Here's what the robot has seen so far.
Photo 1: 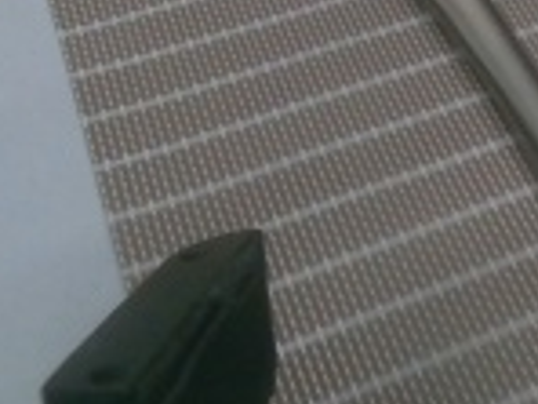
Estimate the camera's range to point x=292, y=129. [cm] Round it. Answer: 17
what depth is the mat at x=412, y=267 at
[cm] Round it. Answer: 15
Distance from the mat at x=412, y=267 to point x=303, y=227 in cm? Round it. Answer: 2
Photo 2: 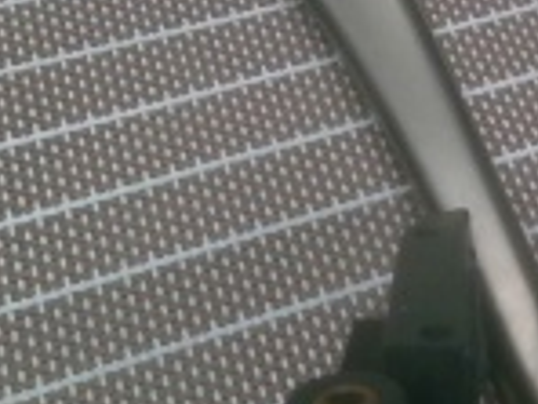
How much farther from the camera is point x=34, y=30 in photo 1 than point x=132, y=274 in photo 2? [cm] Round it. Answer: 7
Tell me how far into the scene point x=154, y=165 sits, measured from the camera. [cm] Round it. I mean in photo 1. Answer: 17
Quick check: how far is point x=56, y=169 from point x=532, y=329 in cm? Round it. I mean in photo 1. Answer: 10
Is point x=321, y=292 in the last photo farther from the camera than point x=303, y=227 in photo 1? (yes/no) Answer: No
